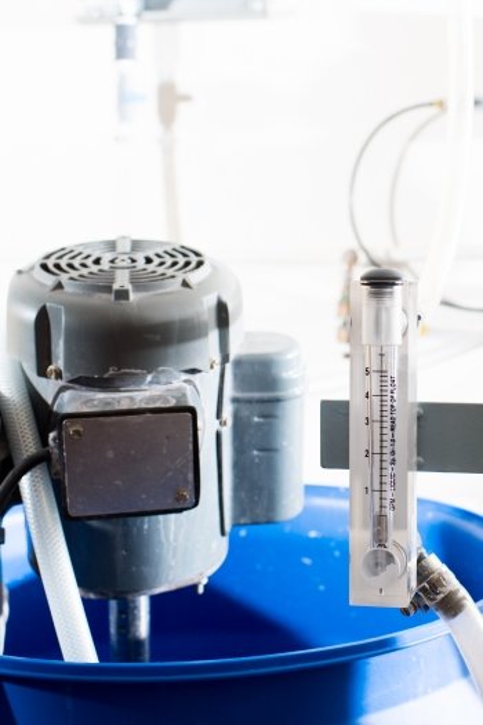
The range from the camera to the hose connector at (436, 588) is 42.5 in.
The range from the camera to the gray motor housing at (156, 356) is 43.1 in.
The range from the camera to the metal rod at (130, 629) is 48.5 in.
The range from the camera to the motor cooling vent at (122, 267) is 45.1 in.
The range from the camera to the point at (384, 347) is 41.4 in.
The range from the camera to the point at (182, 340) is 43.3 in.
